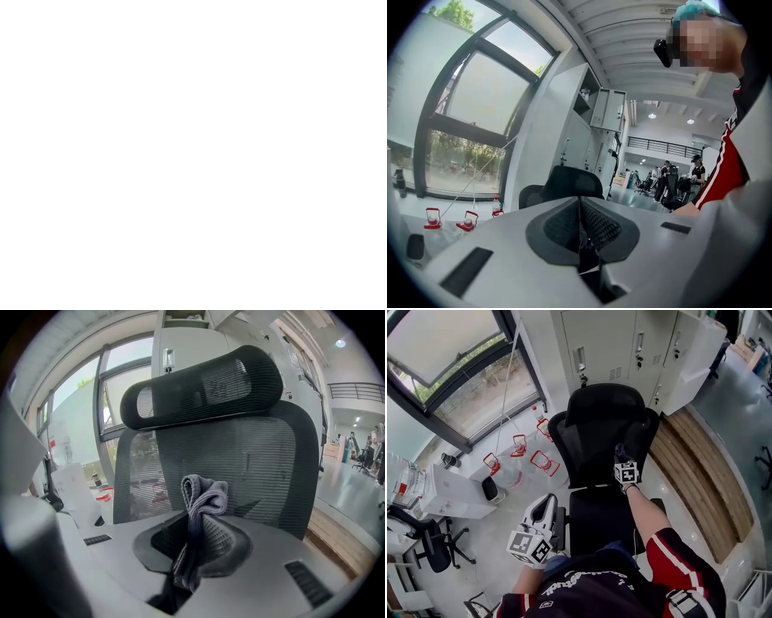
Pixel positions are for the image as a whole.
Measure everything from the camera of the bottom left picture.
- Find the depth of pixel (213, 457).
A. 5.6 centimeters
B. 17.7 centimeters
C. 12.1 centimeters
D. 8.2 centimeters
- B
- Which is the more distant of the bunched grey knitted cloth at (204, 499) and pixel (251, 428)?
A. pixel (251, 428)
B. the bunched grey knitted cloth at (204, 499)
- A
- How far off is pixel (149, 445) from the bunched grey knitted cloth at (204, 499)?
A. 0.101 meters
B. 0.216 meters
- B
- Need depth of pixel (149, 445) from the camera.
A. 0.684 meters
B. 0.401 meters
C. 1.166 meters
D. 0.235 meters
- D
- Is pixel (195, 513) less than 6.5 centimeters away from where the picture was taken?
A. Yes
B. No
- B
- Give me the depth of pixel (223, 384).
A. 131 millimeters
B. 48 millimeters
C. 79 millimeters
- A
